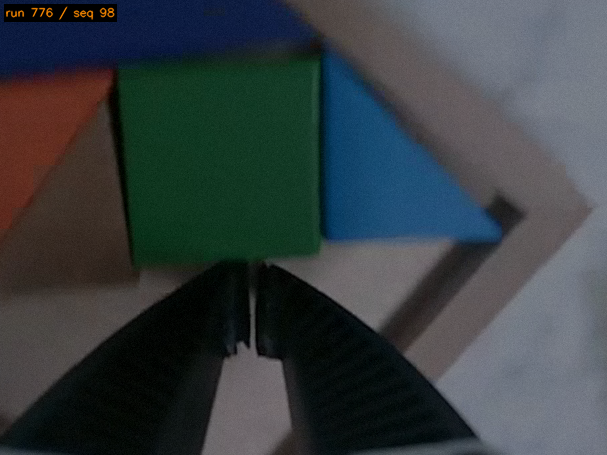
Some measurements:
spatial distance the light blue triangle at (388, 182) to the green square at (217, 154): 4 centimetres.
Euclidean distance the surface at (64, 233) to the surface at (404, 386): 8 centimetres.
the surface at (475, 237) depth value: 13 centimetres.
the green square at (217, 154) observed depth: 12 centimetres.
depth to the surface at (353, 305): 14 centimetres.
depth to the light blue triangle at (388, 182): 13 centimetres.
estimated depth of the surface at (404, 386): 10 centimetres.
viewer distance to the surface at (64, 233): 13 centimetres.
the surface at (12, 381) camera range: 13 centimetres.
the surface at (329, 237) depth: 13 centimetres.
